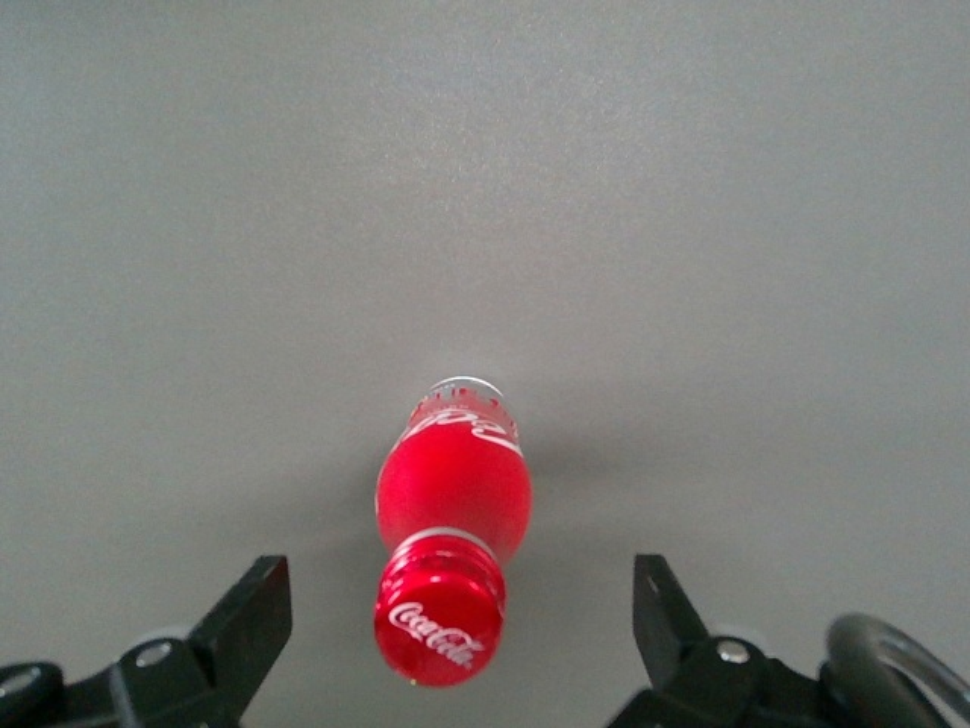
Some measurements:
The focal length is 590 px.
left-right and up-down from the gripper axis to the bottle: Left by 0.00m; up by 0.02m.
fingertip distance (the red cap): 0.04m.
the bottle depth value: 0.15m.
